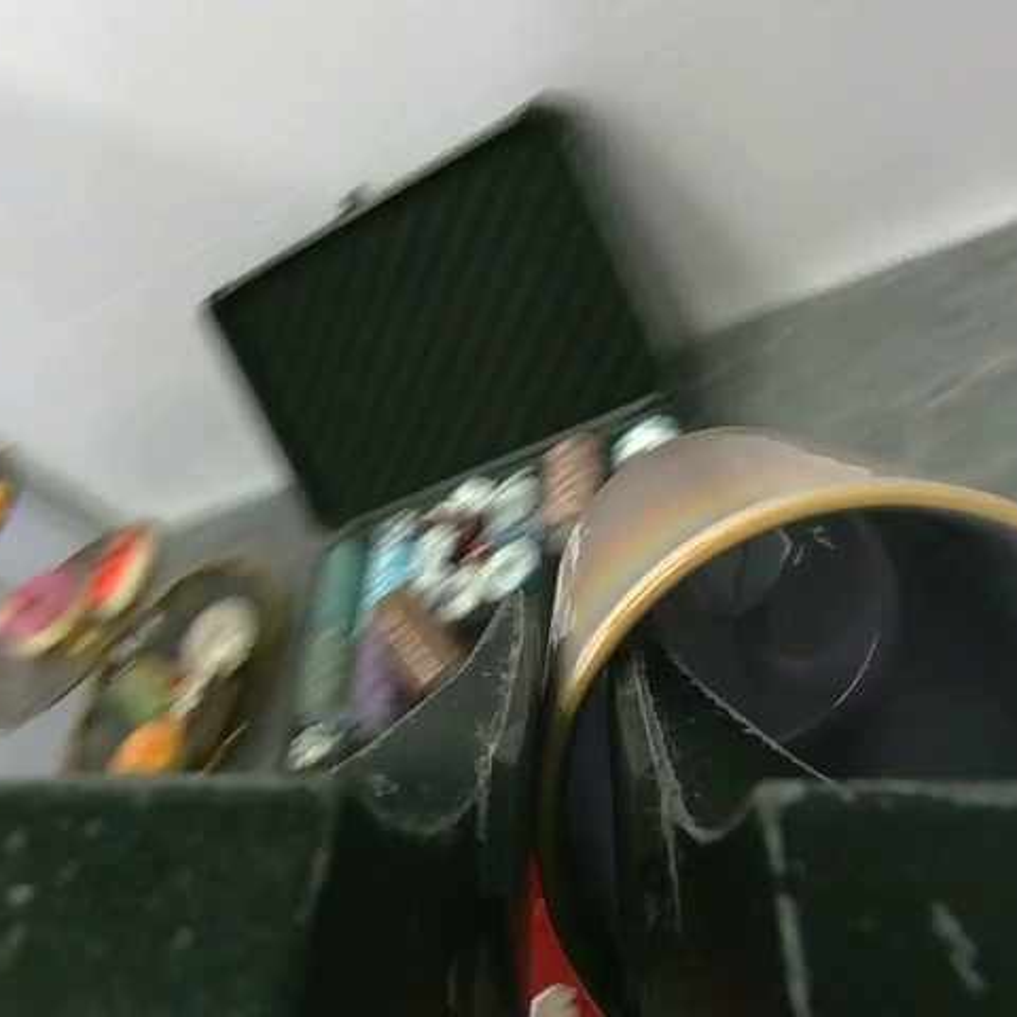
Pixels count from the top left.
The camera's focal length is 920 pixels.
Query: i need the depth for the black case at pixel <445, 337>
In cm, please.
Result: 67.3
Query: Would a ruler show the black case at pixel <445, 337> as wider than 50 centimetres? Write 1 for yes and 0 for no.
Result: 0
